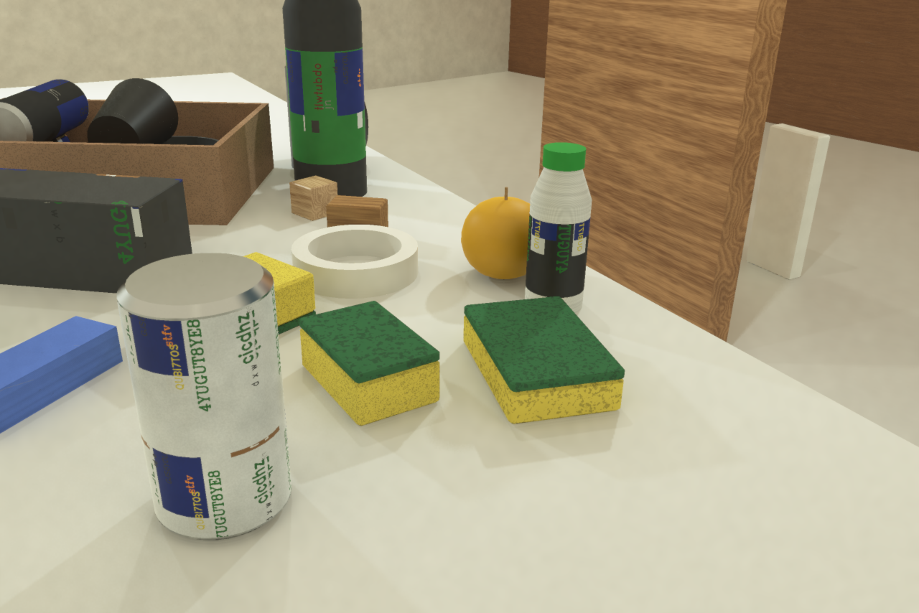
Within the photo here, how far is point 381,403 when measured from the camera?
1.546 feet

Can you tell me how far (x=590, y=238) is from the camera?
82.75 inches

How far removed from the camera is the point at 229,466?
364 mm

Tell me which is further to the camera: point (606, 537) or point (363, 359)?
point (363, 359)

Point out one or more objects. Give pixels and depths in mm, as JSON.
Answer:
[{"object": "bottle", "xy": [559, 227], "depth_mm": 578}]

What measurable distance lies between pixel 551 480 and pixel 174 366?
0.201 meters

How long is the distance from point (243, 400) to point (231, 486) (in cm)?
4.3

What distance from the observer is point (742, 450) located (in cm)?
45.6

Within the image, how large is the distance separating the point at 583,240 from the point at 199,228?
1.238ft

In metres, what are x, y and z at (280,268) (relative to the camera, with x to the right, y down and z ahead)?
(-0.129, -0.028, 0.589)

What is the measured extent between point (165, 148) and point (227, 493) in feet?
1.534

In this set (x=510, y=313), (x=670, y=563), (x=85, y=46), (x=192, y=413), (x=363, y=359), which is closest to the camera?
(x=192, y=413)

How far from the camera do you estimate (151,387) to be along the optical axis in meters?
0.347

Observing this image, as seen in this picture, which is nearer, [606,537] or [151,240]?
[606,537]

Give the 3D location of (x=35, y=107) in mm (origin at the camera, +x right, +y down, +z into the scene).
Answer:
(-414, -195, 798)

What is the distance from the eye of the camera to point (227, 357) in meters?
0.343

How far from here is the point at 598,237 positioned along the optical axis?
6.801ft

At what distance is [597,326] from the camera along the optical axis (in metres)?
0.593
